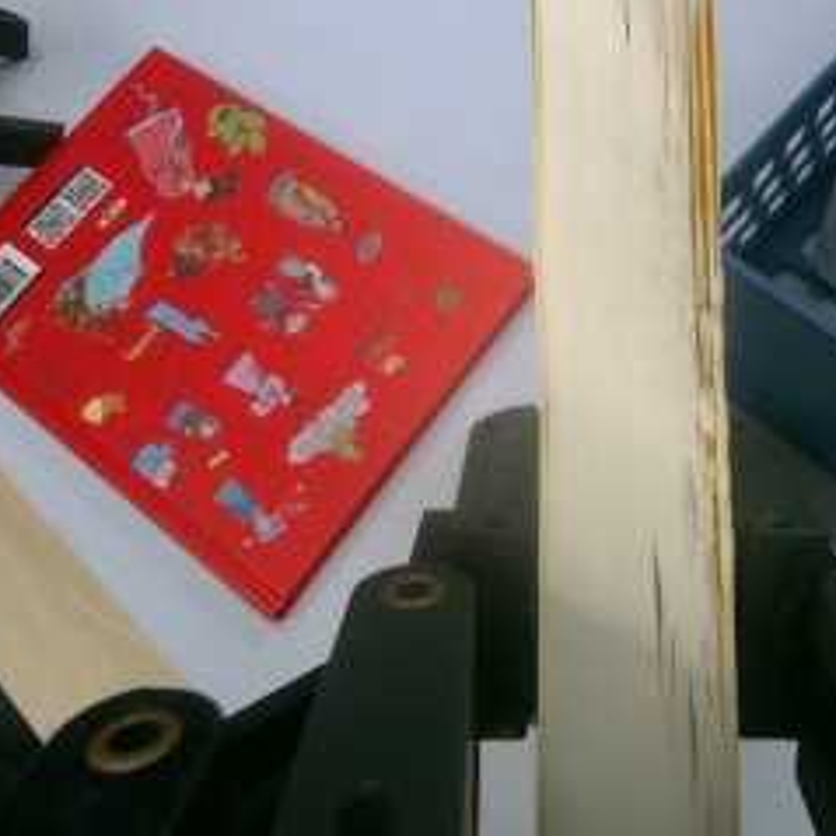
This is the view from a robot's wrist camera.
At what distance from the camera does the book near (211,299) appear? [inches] Around 13.2 inches.
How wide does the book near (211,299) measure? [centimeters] Around 17.3 centimeters.
